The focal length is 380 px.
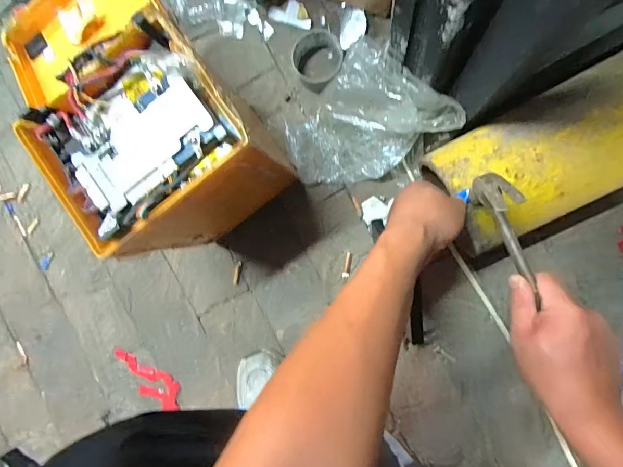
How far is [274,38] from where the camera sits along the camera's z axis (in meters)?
0.640

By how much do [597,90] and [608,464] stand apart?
0.397 m

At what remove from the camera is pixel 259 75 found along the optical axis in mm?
643

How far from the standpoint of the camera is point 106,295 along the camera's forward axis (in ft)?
2.256

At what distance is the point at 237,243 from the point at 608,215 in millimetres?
584

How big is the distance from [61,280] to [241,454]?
63.9cm

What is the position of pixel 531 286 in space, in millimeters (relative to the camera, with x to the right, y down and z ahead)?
(223, 54, 387)

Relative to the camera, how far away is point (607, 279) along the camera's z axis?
1.917 ft

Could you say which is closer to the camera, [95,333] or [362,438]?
[362,438]

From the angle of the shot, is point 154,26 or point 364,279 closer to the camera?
point 364,279

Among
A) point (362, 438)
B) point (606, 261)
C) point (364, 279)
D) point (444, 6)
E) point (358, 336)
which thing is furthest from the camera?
point (606, 261)

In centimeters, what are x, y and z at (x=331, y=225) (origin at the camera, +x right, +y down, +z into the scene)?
(3.4, -1.3, 63.8)

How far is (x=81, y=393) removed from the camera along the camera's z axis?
714 millimetres

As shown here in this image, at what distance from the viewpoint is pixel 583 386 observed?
322 millimetres

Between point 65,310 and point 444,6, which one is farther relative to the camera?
point 65,310

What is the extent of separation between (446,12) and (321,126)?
0.956 feet

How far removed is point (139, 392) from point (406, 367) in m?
0.475

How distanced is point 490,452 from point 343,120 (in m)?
0.575

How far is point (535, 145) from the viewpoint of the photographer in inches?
17.80

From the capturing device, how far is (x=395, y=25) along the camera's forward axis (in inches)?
17.82

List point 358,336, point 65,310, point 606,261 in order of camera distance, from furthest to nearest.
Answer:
point 65,310 > point 606,261 > point 358,336

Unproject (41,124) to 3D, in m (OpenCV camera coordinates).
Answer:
(-0.278, -0.112, 0.394)

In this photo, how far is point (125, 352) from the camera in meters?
0.690
